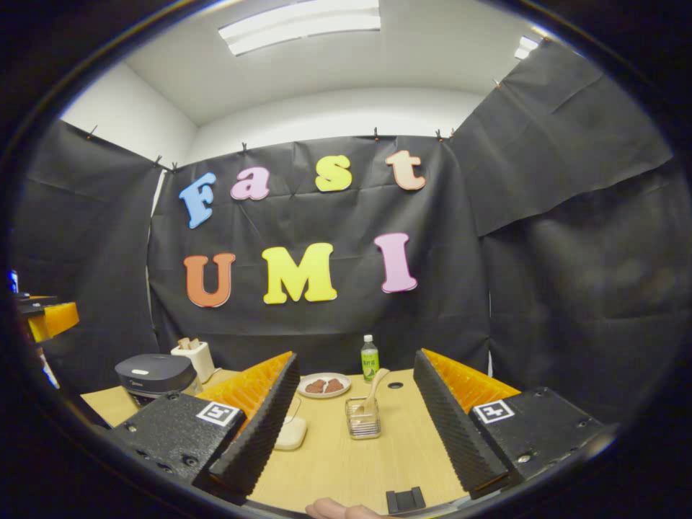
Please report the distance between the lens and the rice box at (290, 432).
about 368 millimetres

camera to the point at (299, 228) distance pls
about 1069 millimetres

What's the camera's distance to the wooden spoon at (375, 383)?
about 448 millimetres

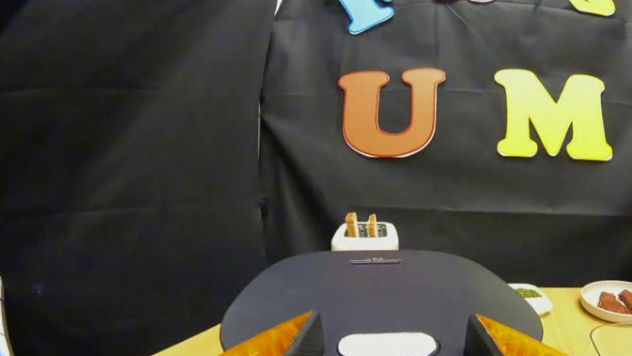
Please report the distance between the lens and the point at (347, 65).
about 871 millimetres

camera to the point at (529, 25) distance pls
about 616 millimetres

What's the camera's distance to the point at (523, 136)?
about 636 millimetres

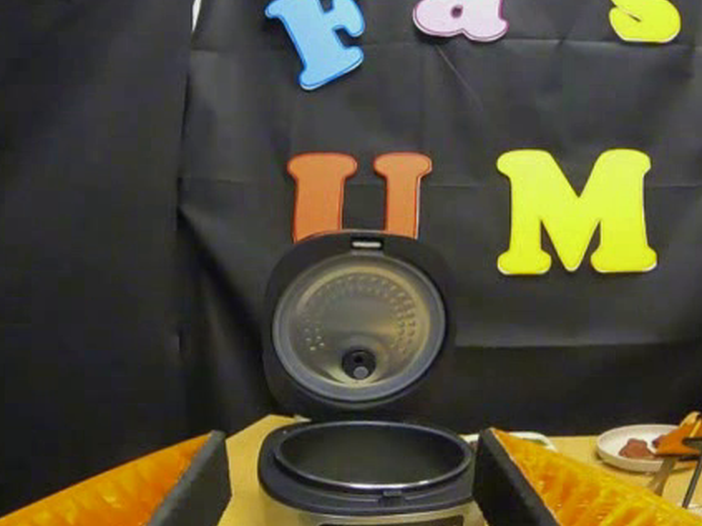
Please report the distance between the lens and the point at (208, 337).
about 1168 millimetres

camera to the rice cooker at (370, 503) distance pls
about 406 millimetres

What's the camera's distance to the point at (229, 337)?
about 1158 millimetres

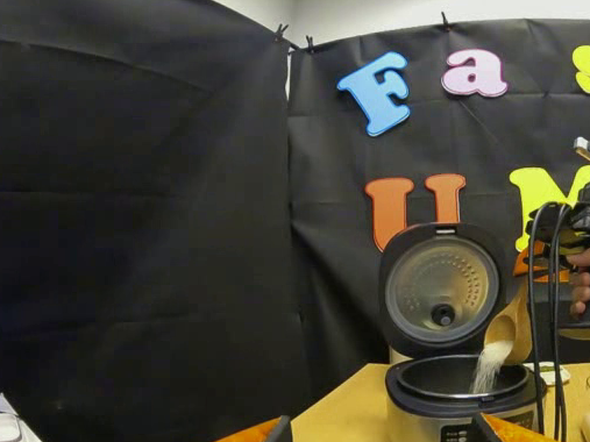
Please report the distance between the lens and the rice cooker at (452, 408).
about 361 millimetres

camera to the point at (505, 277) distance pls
about 526 millimetres

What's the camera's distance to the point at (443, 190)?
about 1060 millimetres

